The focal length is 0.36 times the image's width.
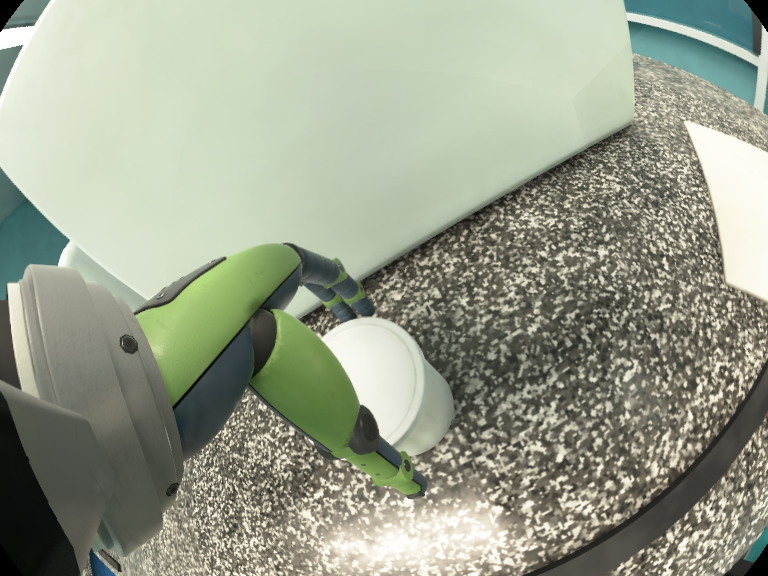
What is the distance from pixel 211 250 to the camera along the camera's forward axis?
0.259 meters

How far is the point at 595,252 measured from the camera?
238mm

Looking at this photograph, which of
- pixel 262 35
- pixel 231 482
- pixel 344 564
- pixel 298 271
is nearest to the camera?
pixel 298 271

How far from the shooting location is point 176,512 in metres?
0.288

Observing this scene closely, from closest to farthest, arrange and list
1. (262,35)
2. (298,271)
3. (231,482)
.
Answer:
(298,271)
(262,35)
(231,482)

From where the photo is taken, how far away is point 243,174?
0.716 ft

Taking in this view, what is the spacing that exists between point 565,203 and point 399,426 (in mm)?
321

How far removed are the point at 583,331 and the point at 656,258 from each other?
5.12 inches

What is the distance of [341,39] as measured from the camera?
16.0 centimetres

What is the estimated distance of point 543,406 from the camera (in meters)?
0.195

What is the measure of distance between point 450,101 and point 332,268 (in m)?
0.202

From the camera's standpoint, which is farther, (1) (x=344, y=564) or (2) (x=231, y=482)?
(2) (x=231, y=482)

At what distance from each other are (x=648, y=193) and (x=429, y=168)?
0.298 metres

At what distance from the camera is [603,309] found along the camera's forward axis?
20.7cm

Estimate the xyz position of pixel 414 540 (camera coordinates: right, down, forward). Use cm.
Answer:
(2.7, 22.3, 17.3)

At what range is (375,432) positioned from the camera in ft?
0.339

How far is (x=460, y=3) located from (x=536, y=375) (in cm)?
34.5

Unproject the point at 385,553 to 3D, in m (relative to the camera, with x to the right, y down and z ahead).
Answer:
(0.001, 0.245, 0.173)

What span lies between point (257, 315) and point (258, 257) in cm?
2.6

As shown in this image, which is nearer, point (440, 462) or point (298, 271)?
point (298, 271)

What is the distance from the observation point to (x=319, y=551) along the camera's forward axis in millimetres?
193

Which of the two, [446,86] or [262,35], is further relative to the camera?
[446,86]

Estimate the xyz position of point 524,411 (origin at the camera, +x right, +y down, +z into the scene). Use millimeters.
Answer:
(120, 106, 201)
